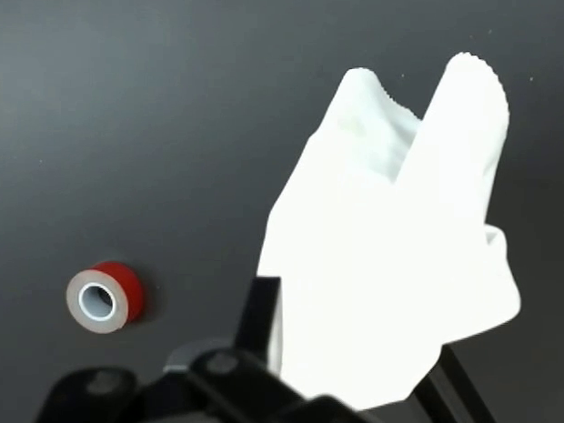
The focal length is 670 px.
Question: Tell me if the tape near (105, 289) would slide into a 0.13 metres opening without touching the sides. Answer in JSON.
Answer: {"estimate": true}

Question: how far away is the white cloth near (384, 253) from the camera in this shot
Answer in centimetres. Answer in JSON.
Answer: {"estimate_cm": 21.9}

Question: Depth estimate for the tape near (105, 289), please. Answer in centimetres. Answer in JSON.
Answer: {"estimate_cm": 53.1}

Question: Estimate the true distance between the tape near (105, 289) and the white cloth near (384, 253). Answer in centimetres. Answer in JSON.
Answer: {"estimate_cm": 37.4}

